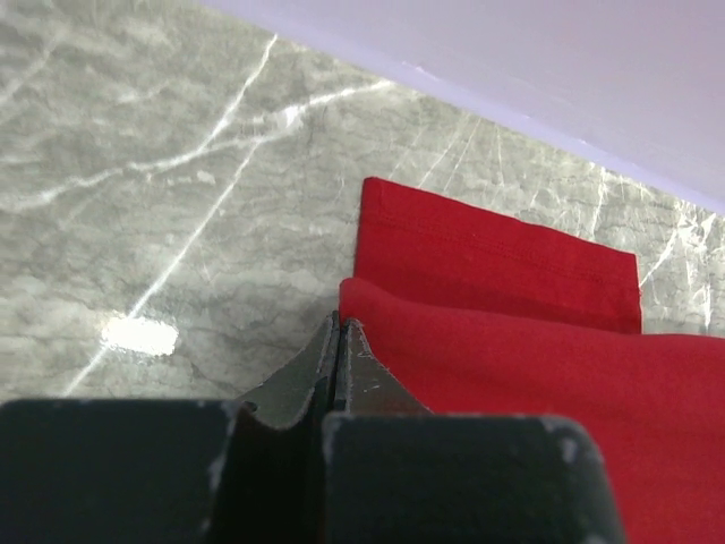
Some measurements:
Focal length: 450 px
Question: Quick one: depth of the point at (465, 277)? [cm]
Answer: About 25 cm

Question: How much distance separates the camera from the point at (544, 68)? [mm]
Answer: About 238 mm

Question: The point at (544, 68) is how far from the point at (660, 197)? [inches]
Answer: About 6 in

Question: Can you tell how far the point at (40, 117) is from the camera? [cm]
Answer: About 19 cm

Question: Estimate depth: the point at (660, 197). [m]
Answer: About 0.31 m

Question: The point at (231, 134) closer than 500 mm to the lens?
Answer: Yes

